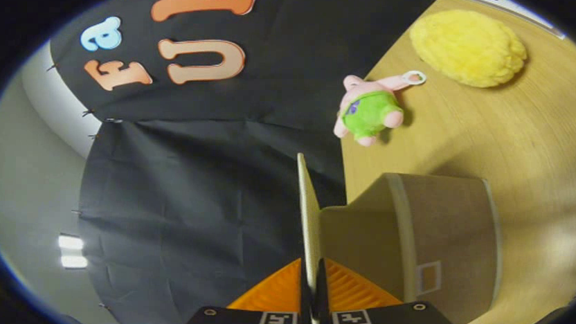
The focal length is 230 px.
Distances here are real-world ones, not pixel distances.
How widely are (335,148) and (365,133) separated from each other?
2.575 ft

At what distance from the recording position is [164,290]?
2.469ft

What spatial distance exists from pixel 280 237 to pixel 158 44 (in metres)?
1.03

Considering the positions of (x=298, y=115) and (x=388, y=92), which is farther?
(x=298, y=115)

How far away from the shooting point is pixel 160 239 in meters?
0.84

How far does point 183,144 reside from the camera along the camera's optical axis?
101.9 cm

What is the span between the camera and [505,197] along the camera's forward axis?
0.545 ft

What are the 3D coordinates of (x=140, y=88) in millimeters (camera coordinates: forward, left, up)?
(753, 617, 362)

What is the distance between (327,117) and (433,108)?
75.8cm

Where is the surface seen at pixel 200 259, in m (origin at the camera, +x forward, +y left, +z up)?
(0.861, 0.399, -0.477)

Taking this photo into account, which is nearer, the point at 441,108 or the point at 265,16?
the point at 441,108

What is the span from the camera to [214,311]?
0.07m

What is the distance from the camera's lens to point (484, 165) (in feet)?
0.67

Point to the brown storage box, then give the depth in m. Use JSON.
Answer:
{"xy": [446, 235], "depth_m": 0.146}

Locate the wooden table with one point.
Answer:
(539, 138)

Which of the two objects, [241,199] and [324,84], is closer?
[324,84]

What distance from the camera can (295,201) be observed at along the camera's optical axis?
3.600 ft

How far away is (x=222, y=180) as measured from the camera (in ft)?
3.36

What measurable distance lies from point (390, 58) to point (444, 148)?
31.1 centimetres
